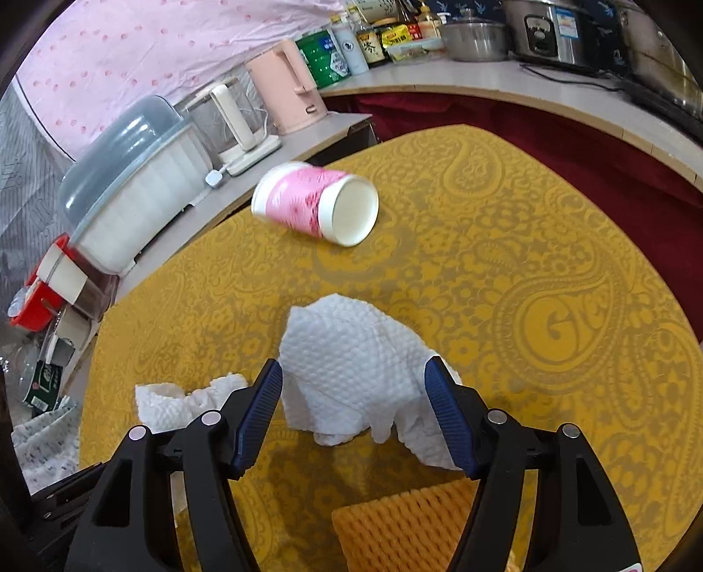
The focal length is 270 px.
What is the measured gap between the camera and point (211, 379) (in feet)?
0.576

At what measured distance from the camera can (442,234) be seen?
18.1cm

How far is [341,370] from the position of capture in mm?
106

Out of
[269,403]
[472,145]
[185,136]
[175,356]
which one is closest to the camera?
[269,403]

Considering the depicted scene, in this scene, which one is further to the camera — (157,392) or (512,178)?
(512,178)

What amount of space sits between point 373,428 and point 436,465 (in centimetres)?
3.3

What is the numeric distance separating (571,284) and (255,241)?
27.4 centimetres

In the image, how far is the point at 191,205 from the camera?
0.521 meters

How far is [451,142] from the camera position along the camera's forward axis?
0.835 ft

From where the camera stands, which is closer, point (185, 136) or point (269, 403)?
point (269, 403)

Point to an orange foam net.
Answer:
(404,528)

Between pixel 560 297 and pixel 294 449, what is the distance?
17.1cm

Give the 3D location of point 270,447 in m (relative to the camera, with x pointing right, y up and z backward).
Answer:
(-0.047, -0.085, -0.132)

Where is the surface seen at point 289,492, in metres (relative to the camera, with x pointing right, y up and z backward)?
(-0.034, -0.103, -0.114)

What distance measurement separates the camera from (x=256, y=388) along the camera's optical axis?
0.089m

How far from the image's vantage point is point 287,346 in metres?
0.108

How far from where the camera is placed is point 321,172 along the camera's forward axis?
189 millimetres

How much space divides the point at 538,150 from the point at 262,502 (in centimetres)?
57.7
